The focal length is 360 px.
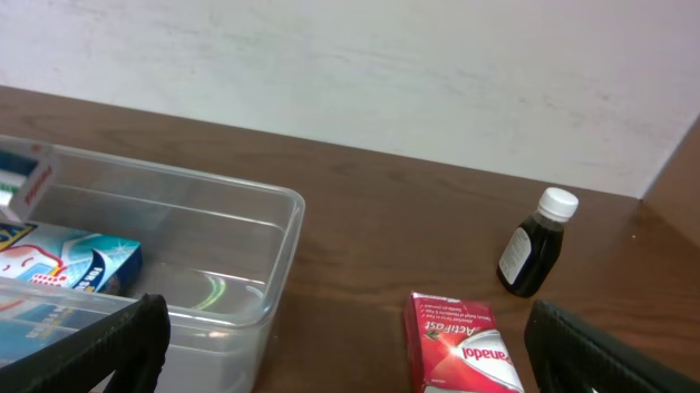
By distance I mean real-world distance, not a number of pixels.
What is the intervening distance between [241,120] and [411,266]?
1.245 ft

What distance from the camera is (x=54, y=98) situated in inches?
22.33

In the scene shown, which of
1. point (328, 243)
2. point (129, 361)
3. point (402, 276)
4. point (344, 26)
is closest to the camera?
point (129, 361)

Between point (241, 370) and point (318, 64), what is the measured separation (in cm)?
45.2

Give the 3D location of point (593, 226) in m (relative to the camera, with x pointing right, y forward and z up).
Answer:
(0.357, 0.529, -0.044)

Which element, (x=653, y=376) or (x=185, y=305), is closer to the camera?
(x=653, y=376)

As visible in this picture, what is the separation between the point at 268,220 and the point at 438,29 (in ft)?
1.315

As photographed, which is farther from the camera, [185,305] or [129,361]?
[185,305]

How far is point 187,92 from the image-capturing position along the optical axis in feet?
1.877

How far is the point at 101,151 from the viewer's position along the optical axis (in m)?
0.460

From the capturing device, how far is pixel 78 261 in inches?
10.38

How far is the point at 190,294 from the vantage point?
296 mm

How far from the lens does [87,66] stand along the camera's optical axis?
0.553 m

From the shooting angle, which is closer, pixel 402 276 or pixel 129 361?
pixel 129 361

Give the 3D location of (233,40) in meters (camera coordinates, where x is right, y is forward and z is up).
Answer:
(-0.173, 0.531, 0.232)

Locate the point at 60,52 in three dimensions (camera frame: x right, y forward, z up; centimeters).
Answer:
(-44.4, 54.4, 22.1)

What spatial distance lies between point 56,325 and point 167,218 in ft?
0.411

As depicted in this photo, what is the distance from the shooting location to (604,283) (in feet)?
1.369

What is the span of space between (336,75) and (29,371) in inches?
21.27

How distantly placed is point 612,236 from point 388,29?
17.25 inches

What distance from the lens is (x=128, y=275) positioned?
28.4cm

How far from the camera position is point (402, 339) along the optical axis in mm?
299

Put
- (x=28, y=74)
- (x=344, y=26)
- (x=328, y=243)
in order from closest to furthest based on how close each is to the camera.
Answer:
(x=328, y=243) → (x=344, y=26) → (x=28, y=74)
